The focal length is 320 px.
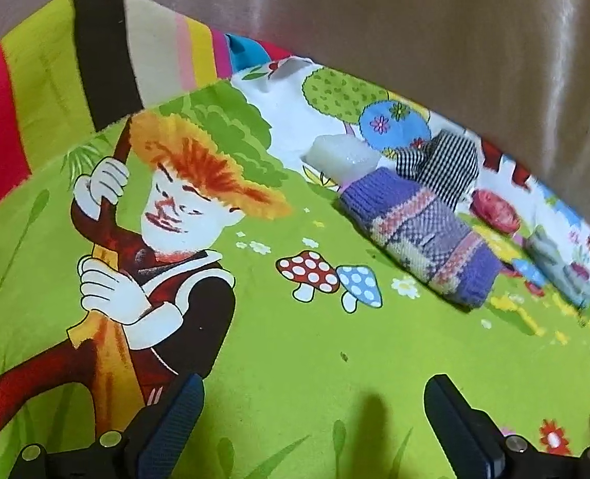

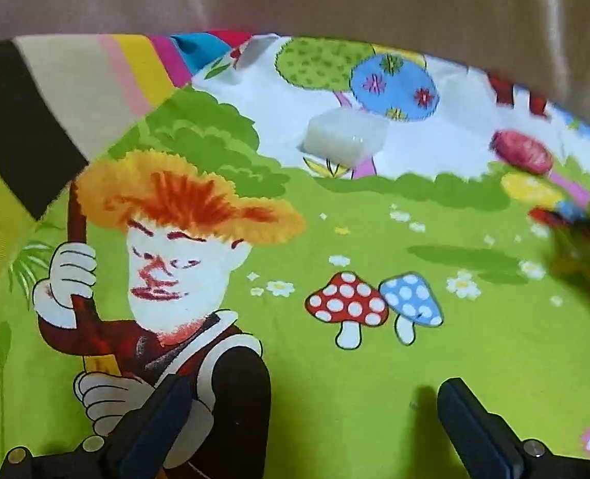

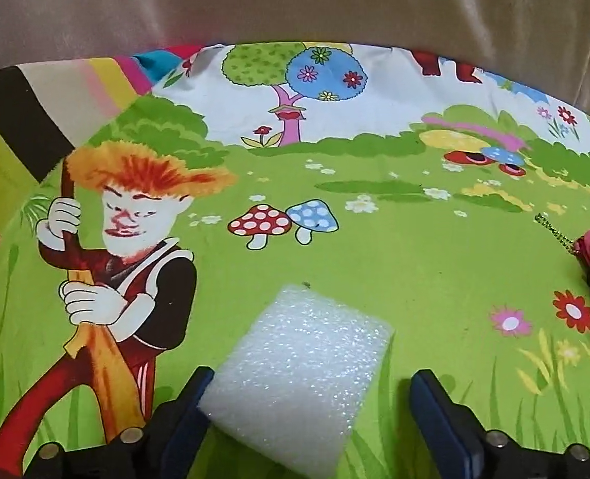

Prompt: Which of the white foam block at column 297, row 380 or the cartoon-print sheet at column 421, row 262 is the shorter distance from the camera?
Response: the white foam block

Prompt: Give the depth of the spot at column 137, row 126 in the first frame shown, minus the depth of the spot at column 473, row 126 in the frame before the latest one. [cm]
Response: -14.0 centimeters

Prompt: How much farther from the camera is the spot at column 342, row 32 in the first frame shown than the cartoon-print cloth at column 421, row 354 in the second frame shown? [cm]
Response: 20.6 centimeters

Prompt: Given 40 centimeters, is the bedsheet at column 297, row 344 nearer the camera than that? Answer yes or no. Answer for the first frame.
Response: yes

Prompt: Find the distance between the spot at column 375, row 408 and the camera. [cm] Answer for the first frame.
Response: 12.6 centimeters

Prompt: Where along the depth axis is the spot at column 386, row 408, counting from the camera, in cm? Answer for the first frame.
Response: 12.7 centimeters

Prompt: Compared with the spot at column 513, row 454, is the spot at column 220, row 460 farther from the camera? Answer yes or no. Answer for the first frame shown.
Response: yes

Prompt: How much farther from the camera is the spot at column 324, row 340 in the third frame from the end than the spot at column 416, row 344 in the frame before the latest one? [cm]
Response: 2.3 centimeters

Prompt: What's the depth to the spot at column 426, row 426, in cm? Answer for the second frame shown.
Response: 10.0 centimeters

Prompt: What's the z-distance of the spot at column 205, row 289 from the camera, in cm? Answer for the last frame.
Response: 15.6 centimeters

